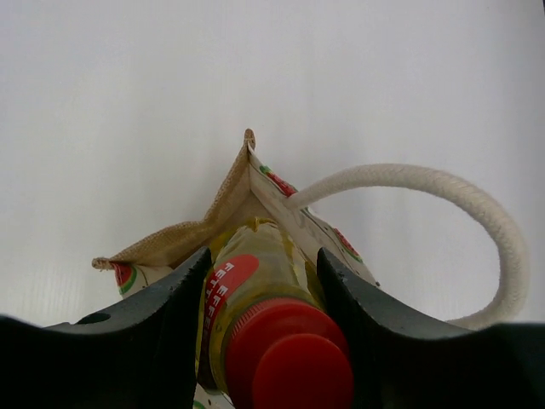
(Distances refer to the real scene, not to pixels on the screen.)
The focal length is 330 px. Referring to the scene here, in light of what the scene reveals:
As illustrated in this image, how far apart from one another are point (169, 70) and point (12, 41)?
0.607ft

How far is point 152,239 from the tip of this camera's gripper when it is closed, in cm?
9.3

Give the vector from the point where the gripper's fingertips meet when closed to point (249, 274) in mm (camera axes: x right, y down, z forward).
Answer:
(-4, 1, -45)

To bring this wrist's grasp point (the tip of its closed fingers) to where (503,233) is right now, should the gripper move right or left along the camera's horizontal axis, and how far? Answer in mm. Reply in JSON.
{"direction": "right", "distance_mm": 87}

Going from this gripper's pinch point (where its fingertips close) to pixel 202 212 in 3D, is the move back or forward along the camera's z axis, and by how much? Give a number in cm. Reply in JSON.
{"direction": "forward", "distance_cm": 21.6}

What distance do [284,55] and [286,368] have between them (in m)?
0.399

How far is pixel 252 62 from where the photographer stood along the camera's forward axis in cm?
39.9

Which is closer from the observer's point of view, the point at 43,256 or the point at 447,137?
the point at 43,256

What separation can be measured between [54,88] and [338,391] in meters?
0.442

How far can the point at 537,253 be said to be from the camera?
379mm

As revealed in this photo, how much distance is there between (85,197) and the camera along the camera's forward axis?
0.360 meters

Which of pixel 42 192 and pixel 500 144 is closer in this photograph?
pixel 42 192

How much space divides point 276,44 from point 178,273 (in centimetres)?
37.0

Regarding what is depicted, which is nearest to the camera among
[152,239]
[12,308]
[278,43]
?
[152,239]

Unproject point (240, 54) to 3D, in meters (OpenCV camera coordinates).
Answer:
(-0.038, -0.183, 0.400)

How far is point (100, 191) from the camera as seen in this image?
14.24 inches

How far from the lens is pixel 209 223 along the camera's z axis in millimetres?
231

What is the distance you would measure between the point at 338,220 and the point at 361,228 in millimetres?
27

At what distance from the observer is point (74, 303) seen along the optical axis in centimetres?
34.1

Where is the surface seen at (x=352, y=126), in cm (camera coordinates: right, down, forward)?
(9.5, -9.5, 39.2)

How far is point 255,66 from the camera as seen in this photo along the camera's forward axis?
0.398 m

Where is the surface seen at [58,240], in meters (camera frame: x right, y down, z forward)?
(-0.227, 0.035, 0.350)

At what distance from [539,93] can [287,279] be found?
48.6 cm

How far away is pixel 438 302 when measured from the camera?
363mm

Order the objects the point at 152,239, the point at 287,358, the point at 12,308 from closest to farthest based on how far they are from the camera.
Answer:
1. the point at 287,358
2. the point at 152,239
3. the point at 12,308

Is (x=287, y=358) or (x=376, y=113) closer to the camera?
(x=287, y=358)

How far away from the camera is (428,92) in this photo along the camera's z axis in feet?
1.332
